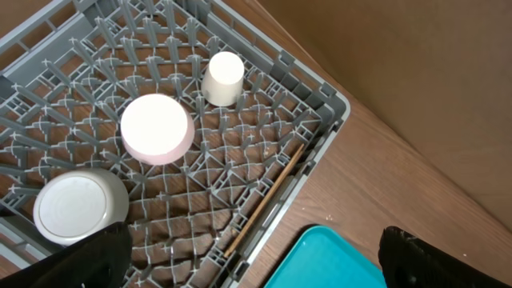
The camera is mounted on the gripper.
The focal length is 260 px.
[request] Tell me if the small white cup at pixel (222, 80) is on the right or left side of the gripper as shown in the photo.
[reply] Left
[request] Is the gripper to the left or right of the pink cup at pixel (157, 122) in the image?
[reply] Right
